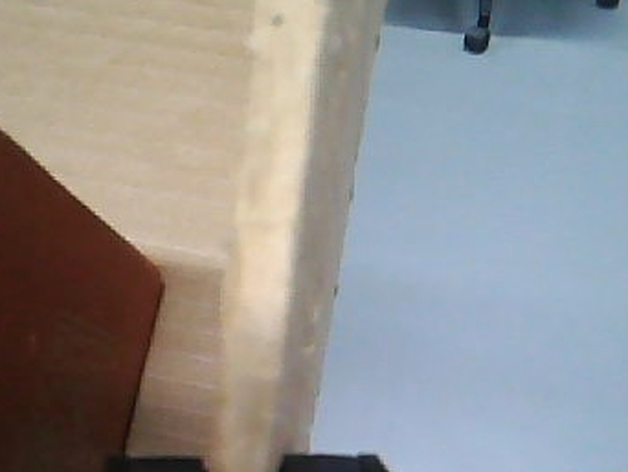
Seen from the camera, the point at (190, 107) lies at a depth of 11.1 in.
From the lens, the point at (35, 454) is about 9.0 in away.
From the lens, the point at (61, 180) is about 10.7 in away.
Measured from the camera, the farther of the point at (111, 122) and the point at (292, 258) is the point at (111, 122).
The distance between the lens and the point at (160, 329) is 10.8 in.
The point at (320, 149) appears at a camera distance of 4.7 in.
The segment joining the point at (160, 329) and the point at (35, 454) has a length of 2.4 in.
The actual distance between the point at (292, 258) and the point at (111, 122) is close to 7.4 in.
